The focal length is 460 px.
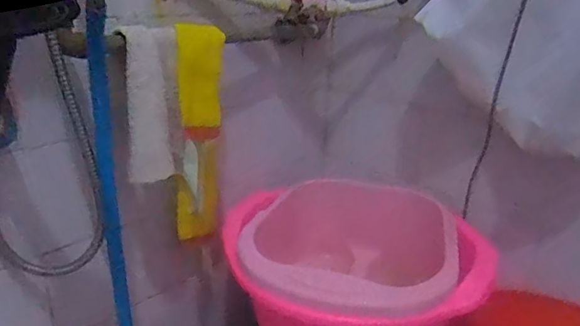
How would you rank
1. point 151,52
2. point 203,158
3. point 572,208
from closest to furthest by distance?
point 151,52
point 203,158
point 572,208

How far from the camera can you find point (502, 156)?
2.576 feet

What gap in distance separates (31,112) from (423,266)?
2.292 ft

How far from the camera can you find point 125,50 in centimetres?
54.7

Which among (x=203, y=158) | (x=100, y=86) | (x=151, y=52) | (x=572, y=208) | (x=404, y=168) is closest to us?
(x=100, y=86)

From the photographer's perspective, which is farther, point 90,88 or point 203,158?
point 203,158

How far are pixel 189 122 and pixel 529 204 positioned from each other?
587 millimetres

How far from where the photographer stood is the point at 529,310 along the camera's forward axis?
2.575 ft

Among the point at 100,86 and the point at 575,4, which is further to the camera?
the point at 575,4

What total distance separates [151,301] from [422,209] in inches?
20.00

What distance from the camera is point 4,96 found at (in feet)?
1.740

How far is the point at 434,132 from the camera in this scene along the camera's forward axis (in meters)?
0.870

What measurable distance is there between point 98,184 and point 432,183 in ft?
2.086

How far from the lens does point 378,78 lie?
910 mm

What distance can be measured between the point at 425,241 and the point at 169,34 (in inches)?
22.78

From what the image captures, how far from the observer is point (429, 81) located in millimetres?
825

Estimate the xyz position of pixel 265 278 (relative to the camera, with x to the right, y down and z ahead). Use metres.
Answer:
(-0.033, 0.153, 0.611)

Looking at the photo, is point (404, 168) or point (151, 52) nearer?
point (151, 52)

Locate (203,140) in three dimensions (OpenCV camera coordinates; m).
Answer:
(-0.119, -0.032, 0.635)

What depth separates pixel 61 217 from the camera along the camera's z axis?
0.632 metres

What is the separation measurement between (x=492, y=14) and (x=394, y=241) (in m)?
0.439

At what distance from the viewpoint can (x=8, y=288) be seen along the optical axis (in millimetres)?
609

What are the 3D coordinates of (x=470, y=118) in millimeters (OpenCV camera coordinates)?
(309, -77, 788)
